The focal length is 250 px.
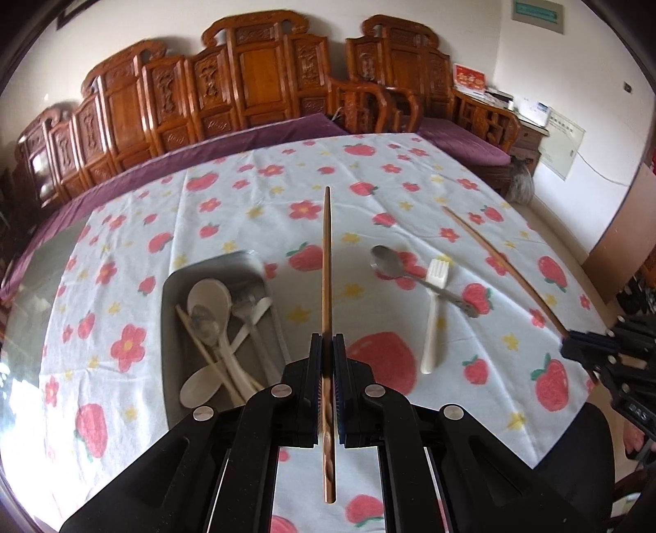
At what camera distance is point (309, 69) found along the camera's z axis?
0.916m

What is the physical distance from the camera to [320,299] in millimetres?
298

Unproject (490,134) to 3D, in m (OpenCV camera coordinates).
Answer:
(0.901, -0.799, 1.006)

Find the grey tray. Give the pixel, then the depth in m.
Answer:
(172,287), 0.254 m

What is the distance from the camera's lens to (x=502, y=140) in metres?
0.968

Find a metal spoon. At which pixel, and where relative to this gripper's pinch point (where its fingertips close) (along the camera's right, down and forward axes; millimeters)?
(388, 263), offset (78, -55, 187)

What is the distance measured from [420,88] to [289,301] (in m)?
1.509

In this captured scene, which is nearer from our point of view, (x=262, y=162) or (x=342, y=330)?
(x=342, y=330)

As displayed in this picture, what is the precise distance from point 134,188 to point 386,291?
1.005 meters

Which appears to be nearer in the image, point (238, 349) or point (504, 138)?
point (238, 349)

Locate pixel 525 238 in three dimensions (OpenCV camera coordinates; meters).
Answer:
(0.386, -0.078, 0.377)

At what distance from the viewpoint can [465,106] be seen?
1073 mm

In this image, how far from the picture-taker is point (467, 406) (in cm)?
21.1

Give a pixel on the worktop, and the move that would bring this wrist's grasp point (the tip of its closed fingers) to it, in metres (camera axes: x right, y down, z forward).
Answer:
[410,185], offset (0.167, -0.223, 0.332)

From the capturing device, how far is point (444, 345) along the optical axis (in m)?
0.258

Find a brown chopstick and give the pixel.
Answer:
(327,263)

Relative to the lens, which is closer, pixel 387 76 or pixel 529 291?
pixel 529 291

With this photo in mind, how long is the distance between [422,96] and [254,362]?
62.57 inches

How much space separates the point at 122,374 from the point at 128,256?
227 millimetres

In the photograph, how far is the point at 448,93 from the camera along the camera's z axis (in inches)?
44.23

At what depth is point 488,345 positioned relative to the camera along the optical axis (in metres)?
0.254
